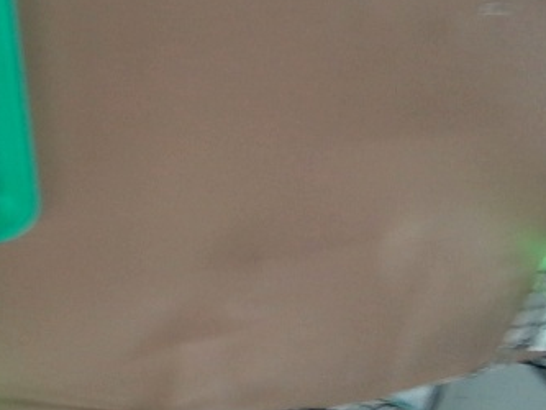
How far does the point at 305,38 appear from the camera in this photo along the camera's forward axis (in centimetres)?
60.6

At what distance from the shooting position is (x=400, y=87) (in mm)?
693

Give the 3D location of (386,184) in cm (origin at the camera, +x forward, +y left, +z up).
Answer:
(77.2, -13.0, 2.4)

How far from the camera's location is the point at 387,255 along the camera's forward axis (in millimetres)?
852

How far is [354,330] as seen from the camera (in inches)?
36.23

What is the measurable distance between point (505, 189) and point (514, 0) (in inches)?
10.61

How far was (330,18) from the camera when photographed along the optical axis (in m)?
0.604

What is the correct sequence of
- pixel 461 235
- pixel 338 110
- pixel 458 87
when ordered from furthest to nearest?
pixel 461 235
pixel 458 87
pixel 338 110

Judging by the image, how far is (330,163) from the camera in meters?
0.712

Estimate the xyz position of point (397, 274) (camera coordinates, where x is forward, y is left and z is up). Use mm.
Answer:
(886, -164, -93)

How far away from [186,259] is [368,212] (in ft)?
0.756

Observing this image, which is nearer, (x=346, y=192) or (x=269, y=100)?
(x=269, y=100)

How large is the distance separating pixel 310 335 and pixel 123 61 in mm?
494

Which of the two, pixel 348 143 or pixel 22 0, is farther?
pixel 348 143

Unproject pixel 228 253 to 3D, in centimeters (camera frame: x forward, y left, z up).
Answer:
(72.7, 5.2, -5.5)

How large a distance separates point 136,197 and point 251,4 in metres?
0.216

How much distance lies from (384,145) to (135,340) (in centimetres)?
36.6

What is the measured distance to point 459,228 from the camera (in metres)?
0.884

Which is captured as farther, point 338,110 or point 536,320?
point 536,320

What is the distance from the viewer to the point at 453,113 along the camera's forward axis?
2.459 ft

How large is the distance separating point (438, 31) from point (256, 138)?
214 millimetres

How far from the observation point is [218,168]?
2.130 ft

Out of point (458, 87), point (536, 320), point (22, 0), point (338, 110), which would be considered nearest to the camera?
point (22, 0)
